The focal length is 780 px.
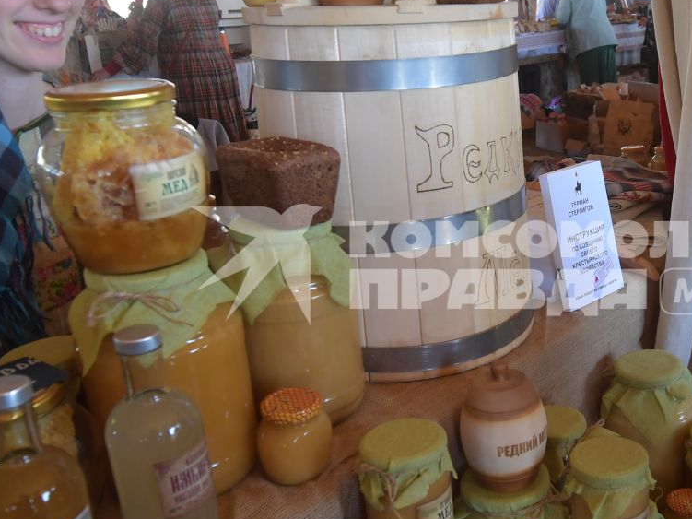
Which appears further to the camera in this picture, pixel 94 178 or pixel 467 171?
pixel 467 171

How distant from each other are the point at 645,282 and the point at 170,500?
4.40ft

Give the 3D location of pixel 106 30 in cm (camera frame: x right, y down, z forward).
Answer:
(-136, -138, 525)

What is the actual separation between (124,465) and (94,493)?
7.2 inches

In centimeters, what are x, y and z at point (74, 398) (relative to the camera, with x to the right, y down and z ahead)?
(-33, 18, 111)

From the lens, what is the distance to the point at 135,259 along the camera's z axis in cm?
102

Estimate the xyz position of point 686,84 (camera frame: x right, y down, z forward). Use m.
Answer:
(0.81, -0.42, 1.72)

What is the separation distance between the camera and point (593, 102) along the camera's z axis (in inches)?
137

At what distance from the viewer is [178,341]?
1.02 m

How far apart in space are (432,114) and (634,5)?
814 cm

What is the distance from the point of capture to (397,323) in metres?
1.40

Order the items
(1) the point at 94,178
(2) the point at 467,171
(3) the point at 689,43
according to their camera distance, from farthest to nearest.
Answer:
(3) the point at 689,43, (2) the point at 467,171, (1) the point at 94,178

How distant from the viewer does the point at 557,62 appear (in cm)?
594

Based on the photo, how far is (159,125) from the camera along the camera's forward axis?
103 centimetres

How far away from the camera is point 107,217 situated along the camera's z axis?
987 millimetres

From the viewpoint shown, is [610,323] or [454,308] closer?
[454,308]

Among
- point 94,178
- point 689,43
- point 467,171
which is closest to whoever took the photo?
point 94,178

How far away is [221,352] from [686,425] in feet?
3.12

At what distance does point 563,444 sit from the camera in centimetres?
131

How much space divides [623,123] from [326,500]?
8.06 ft

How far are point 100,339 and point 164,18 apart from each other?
11.7 feet

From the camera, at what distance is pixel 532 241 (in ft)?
5.40

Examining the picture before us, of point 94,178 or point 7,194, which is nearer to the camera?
point 94,178
